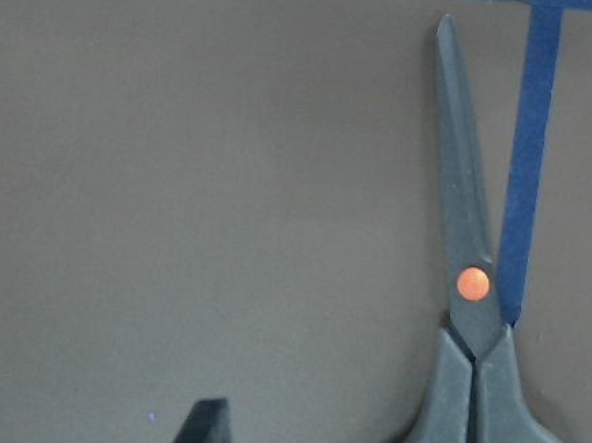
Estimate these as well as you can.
> Could you work out how far sideways the hand must move to line up with the scissors at pixel (474, 427)? Reply in plain English.
2.1 cm right or so.
> By how much should the gripper move forward to bring its tips level with the scissors at pixel (474, 427)? Reply in plain English.
4.2 cm along the approach axis.
> How should the TCP move vertically in its camera image, up or down, to point straight at the scissors at pixel (474, 427)? Reply in plain English.
Down in the wrist-cam view.
